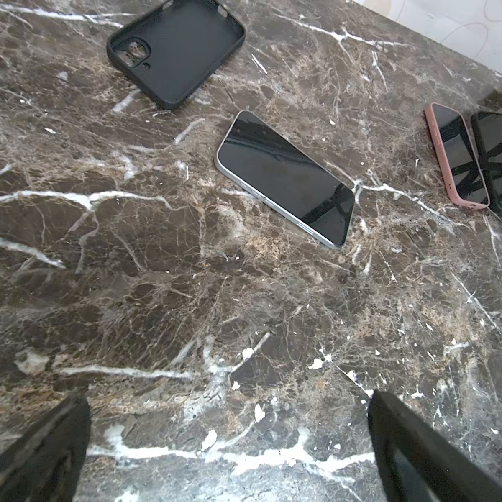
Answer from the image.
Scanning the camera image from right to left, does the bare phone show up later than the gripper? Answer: no
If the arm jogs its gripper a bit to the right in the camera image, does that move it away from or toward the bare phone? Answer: toward
